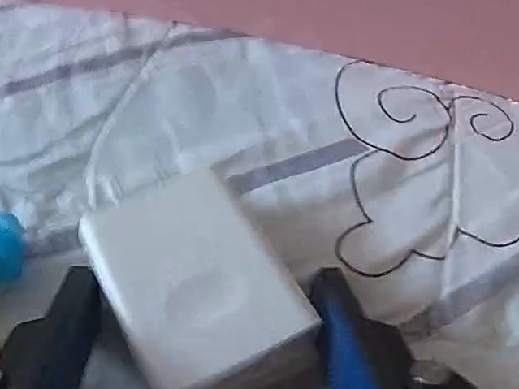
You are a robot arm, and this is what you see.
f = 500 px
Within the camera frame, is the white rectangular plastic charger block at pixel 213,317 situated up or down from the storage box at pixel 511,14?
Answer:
down
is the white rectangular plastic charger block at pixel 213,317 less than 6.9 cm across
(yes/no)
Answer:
yes
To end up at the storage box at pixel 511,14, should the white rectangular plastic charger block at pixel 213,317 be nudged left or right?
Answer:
right
